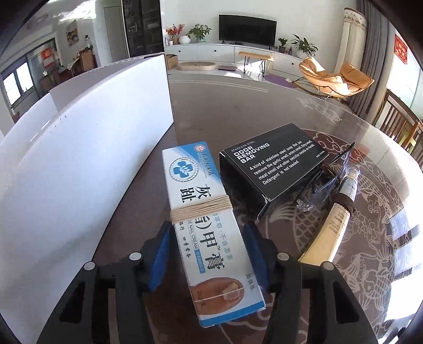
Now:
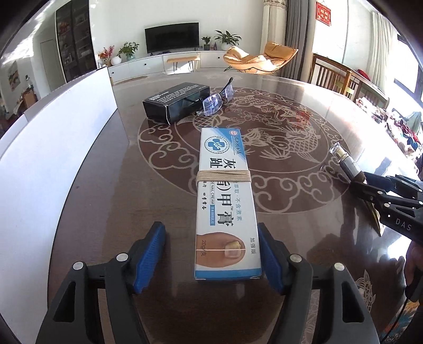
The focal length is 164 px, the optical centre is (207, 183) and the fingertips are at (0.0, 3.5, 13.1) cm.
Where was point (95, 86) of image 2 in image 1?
[149, 77]
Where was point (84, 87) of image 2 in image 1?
[137, 74]
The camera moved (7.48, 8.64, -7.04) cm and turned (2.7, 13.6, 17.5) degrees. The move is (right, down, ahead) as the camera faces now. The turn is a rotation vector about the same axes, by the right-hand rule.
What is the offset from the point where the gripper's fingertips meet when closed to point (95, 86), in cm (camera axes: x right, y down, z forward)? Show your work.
In image 1: (149, 77)
Lens distortion: too large to triangulate
Depth ≈ 18.3 cm
Right of the camera ≈ -18.3 cm
Down from the camera ≈ -15.8 cm
From the fingertips = (right, down, depth) − fingertips = (-18.3, -15.8, 18.3) − (0.0, 3.5, 13.1) = (-18.3, -19.3, 5.2) cm
Would closing now pinch that exact spot? no
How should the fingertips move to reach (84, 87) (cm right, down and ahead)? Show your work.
In image 1: (137, 74)
Lens distortion: too large to triangulate
Depth ≈ 15.5 cm
Right of the camera ≈ -18.0 cm
Down from the camera ≈ -14.0 cm
From the fingertips = (right, down, depth) − fingertips = (-18.0, -14.0, 15.5) − (0.0, 3.5, 13.1) = (-18.0, -17.5, 2.4) cm
Would closing now pinch that exact spot? no
